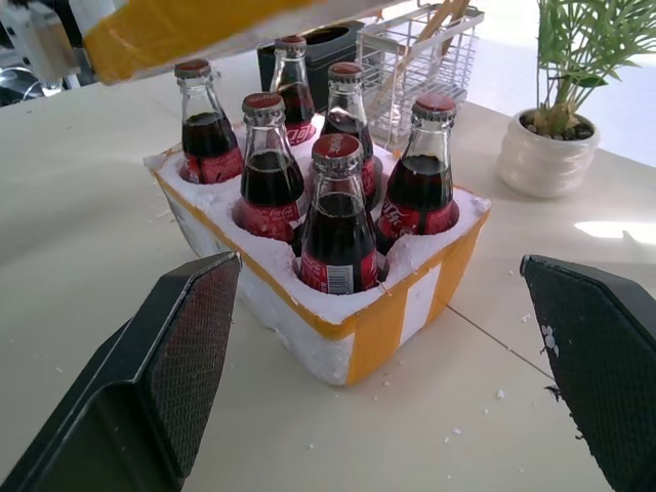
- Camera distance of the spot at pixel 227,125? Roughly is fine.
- around 35 cm
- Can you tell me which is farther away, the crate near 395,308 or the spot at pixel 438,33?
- the spot at pixel 438,33
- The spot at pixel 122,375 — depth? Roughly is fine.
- around 6 cm
